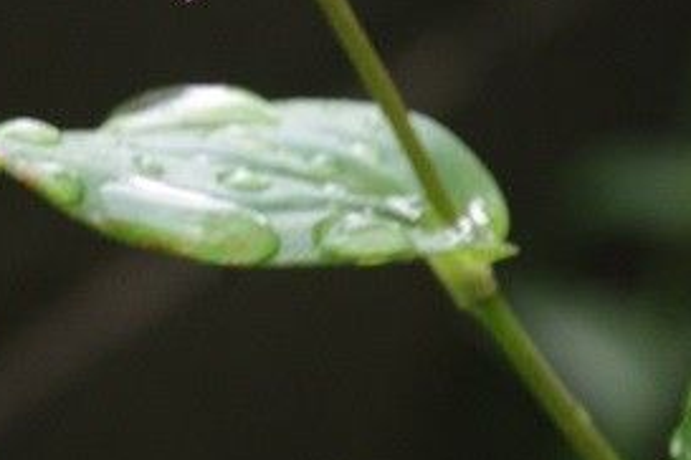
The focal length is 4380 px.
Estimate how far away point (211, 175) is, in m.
0.32
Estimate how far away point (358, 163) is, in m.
0.33
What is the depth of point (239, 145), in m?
0.32
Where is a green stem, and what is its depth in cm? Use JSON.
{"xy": [444, 205], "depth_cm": 31.2}
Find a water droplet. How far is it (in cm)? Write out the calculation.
Location: (186, 223)
Edge pixels: (99, 200), (277, 248)
Span in pixels = sqrt((277 - 99)^2 + (248 - 200)^2) = 184 px
True span: about 1.3 cm
Depth = focal length * true span / span in pixels = 4380 * 1.3 / 184 = 30.9 cm
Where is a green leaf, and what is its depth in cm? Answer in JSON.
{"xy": [224, 178], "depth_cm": 31.8}
